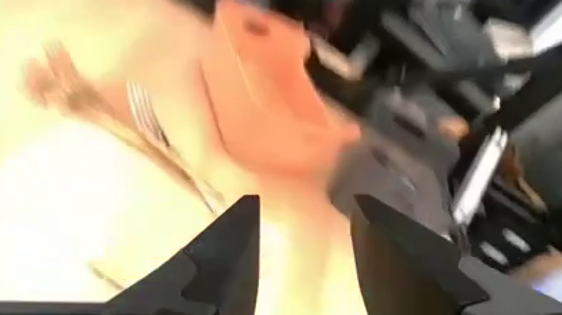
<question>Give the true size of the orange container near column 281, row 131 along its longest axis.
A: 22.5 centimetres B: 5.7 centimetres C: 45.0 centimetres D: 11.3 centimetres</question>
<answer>A</answer>
